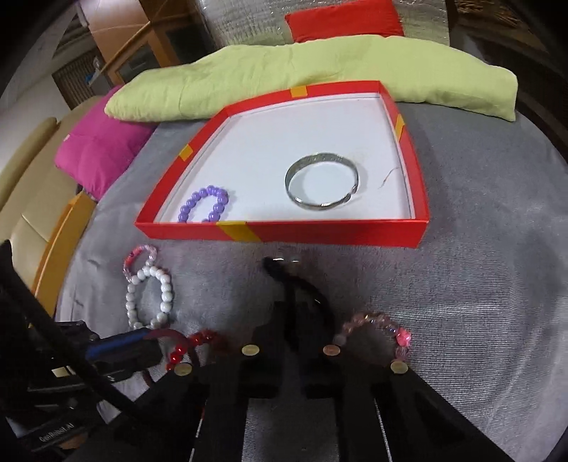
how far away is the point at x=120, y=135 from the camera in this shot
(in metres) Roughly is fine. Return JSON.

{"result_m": 0.37}

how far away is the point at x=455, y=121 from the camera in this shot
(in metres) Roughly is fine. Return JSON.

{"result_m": 0.19}

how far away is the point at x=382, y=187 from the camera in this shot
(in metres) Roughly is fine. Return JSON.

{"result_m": 0.16}

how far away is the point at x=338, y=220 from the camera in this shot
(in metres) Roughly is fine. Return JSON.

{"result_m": 0.12}

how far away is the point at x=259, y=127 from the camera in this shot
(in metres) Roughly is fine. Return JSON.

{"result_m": 0.27}

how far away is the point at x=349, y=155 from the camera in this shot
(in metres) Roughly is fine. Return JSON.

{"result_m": 0.19}

